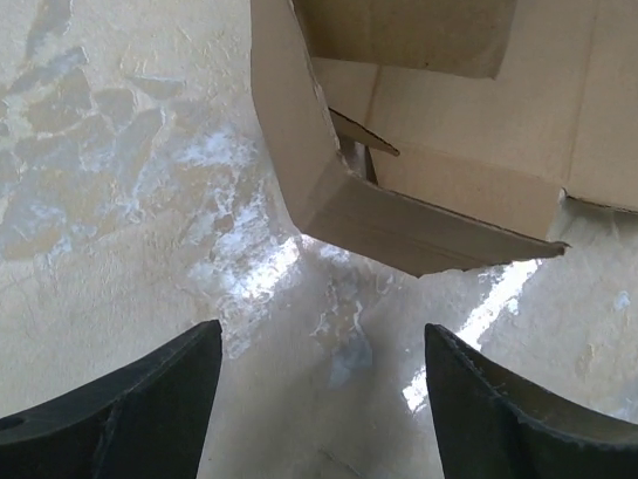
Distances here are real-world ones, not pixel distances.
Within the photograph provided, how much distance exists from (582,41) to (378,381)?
17.7 cm

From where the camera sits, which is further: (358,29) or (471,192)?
(471,192)

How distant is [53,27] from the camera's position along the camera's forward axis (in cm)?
20.1

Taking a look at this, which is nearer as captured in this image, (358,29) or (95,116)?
(358,29)

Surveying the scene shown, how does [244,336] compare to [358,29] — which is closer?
[358,29]

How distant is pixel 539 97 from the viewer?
0.200m

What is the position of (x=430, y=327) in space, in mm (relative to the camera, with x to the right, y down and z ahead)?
(34, 27, 138)

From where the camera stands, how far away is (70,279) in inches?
7.10

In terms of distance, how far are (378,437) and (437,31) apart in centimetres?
14.2

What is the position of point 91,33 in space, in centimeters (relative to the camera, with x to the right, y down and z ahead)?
(-9.6, -8.7, 20.1)

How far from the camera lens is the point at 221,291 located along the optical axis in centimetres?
18.1

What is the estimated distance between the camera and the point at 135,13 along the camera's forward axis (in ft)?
0.667

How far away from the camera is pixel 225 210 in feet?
0.614

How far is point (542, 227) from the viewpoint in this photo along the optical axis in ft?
0.611

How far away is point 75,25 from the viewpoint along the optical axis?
0.201 meters

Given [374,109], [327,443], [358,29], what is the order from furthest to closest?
[374,109], [327,443], [358,29]

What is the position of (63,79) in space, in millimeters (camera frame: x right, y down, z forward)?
(-105, -66, 196)

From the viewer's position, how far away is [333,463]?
0.169m

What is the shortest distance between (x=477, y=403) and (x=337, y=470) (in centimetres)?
10.0

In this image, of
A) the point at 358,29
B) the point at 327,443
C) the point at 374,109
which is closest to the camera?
the point at 358,29

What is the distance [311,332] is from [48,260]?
0.106 metres

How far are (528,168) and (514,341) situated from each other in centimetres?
7.5

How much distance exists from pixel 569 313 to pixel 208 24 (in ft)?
0.646
